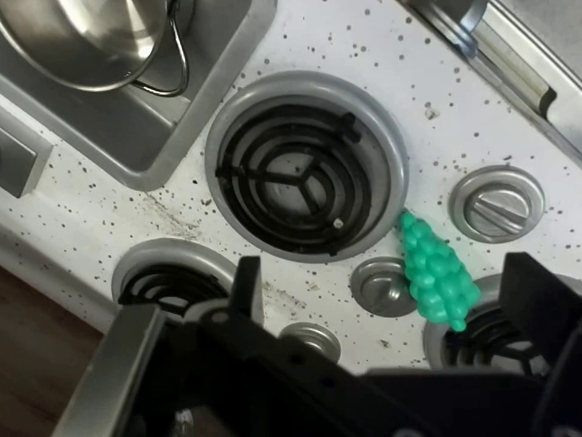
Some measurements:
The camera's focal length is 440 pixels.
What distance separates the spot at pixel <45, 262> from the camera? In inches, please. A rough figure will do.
approx. 16 inches
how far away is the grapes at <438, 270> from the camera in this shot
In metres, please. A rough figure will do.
approx. 0.27 metres
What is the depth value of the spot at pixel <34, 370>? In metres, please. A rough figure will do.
approx. 0.40 metres
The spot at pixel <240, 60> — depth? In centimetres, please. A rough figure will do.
approx. 26 centimetres
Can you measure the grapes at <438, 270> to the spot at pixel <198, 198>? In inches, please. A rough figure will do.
approx. 7 inches
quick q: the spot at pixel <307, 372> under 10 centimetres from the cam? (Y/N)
Y
